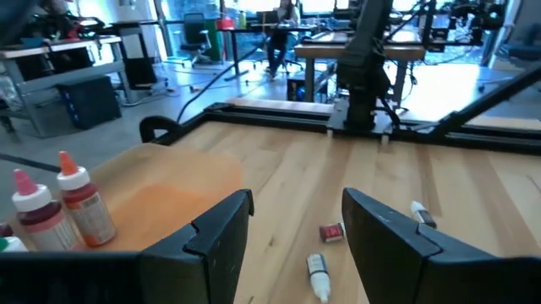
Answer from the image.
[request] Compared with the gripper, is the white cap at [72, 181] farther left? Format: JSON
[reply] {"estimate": true}
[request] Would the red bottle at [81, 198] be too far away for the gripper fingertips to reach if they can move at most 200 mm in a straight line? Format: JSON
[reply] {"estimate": true}
